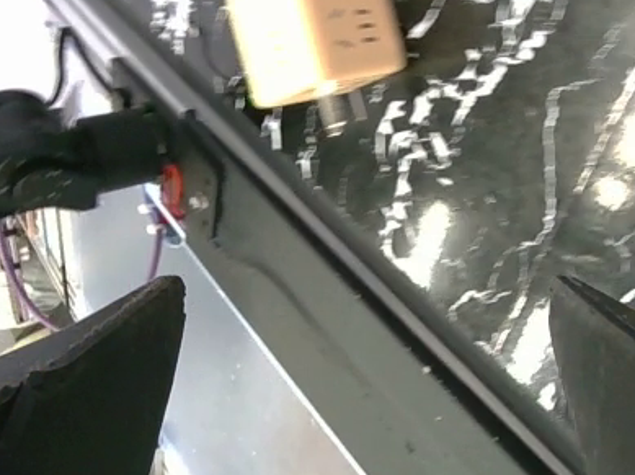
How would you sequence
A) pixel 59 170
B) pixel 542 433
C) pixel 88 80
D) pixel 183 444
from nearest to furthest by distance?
pixel 542 433 < pixel 59 170 < pixel 88 80 < pixel 183 444

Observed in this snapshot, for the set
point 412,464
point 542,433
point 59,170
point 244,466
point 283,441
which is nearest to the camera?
point 542,433

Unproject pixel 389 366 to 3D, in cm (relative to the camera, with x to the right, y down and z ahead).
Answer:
(4.3, 7.5, 37.7)

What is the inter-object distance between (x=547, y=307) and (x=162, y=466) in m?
0.704

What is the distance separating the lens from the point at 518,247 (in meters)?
0.275

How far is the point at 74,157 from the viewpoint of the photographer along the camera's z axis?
0.485m

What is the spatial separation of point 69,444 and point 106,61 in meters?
0.577

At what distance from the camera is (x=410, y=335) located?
360mm

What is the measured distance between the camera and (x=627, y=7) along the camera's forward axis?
20.5 centimetres

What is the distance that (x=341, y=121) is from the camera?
1.144ft

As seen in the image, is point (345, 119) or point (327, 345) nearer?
point (345, 119)

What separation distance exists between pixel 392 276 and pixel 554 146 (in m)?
0.137

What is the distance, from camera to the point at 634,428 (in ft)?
0.320

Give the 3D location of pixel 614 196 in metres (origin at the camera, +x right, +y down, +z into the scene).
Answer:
(0.111, -0.015, 0.229)

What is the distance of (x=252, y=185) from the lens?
45.3 cm

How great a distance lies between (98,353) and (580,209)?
196mm

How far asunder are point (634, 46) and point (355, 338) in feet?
0.802

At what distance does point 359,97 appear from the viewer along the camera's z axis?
334 millimetres

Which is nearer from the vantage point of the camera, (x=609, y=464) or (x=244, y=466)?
(x=609, y=464)

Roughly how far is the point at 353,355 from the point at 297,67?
0.197 metres

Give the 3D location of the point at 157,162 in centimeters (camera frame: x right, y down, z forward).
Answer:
(-12.9, -6.2, 53.1)

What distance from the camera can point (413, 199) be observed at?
0.323 meters
